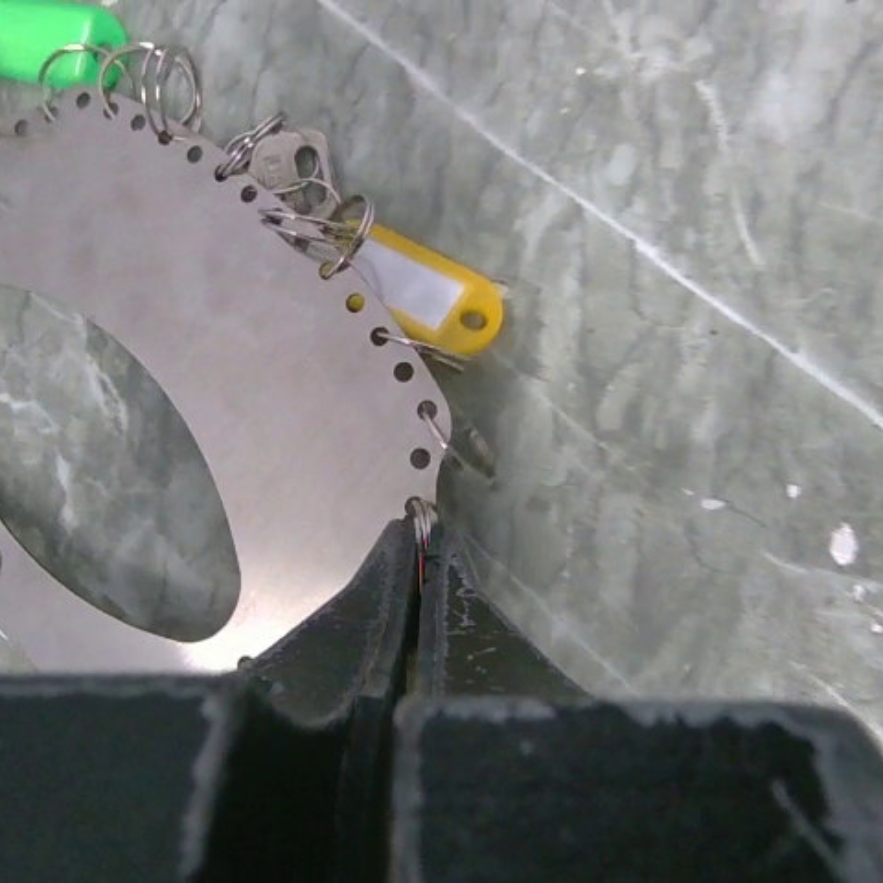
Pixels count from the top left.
Input: If this image were projected onto a thin screen and watched from behind the screen, would the yellow tag @ (x=438, y=298) appear to the right or left of the green-tagged key @ (x=6, y=41)?
1: right 2: left
Output: 2
Input: Moving the green-tagged key @ (x=6, y=41) away from the photo's centre by pulling: which side is the puller on, right or left?
1: left 2: right
Output: 1
